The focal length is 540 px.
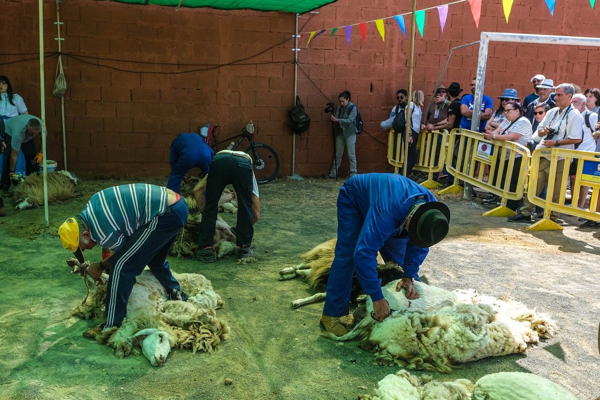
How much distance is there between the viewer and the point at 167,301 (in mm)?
3842

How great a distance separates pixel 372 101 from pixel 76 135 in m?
5.55

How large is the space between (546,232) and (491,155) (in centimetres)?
161

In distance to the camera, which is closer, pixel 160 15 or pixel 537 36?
pixel 537 36

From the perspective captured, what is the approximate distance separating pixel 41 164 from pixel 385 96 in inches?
251

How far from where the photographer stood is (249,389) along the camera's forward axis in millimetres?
3080

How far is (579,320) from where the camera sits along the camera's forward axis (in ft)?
13.3

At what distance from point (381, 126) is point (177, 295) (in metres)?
7.27

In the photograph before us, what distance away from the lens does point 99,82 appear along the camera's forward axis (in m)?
9.39

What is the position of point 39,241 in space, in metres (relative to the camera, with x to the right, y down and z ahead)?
(-2.82, 0.45, 5.81)

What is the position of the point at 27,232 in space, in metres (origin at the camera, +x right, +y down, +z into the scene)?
(-3.08, 0.37, 6.09)

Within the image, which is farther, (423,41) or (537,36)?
(423,41)

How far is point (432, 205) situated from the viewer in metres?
3.15

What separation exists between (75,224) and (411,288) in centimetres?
222

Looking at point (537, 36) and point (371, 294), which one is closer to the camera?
point (371, 294)

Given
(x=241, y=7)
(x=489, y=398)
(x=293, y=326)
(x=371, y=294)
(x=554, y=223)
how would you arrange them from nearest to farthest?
(x=489, y=398), (x=371, y=294), (x=293, y=326), (x=554, y=223), (x=241, y=7)

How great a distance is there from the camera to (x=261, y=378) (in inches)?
126

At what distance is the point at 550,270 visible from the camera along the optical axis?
5.26 m

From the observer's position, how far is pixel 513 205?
25.3 feet

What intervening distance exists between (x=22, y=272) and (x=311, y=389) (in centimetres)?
317

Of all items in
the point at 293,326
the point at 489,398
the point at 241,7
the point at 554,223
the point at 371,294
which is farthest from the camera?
the point at 241,7

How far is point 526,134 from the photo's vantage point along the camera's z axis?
7.61 metres

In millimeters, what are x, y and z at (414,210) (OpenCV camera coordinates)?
(680, 63, 3195)
